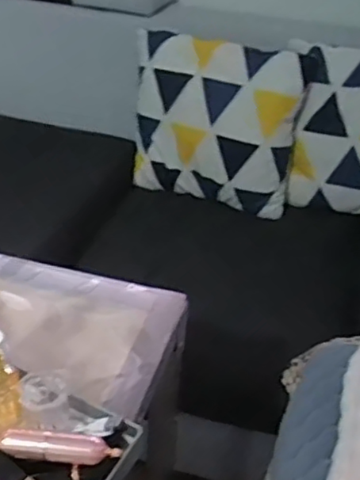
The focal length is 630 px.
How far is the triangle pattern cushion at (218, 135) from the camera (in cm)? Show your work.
Opposite edges: (136, 111), (293, 137)
Actual size ≈ 32.5 cm
Size in the image = √((293 - 136)² + (137 - 111)²) = 159 px
Depth = focal length · actual size / size in the image = 630 · 32.5 / 159 = 128.8 cm
